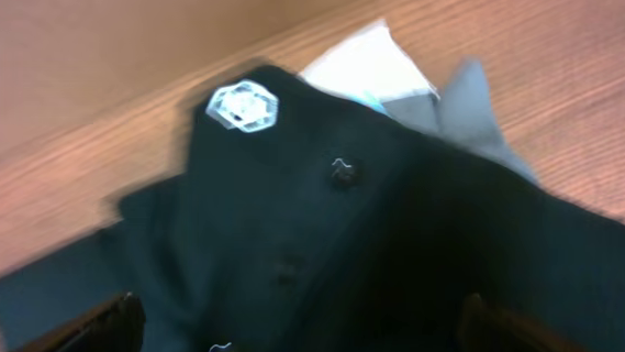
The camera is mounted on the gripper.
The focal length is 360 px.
What's the z-distance of the spot at pixel (96, 224) from the camera?
Options: 0.30 m | 0.07 m | 0.15 m
-> 0.30 m
I'd like the distance from the camera to the spot at pixel (158, 33).
Options: 0.67 m | 3.10 m | 1.44 m | 0.31 m
-> 0.31 m
How far does the spot at pixel (323, 36) lie from the point of view of this shot?
Options: 0.15 m | 0.32 m
-> 0.32 m
What depth would a depth sensor at the camera report for the spot at pixel (176, 106)?
Options: 0.11 m | 0.19 m | 0.07 m | 0.32 m
-> 0.32 m
How far apart, point to point, are the spot at pixel (176, 106) and the spot at pixel (210, 47)?
Options: 0.04 m | 0.03 m | 0.06 m
-> 0.06 m
Distance between the spot at pixel (398, 35) and the spot at pixel (323, 36) please
Options: 0.12 m | 0.03 m | 0.02 m | 0.07 m
-> 0.07 m
Not the pixel distance, the real one: how far is the spot at pixel (158, 33) from the spot at pixel (96, 224)?
Options: 0.28 m | 0.18 m
-> 0.18 m
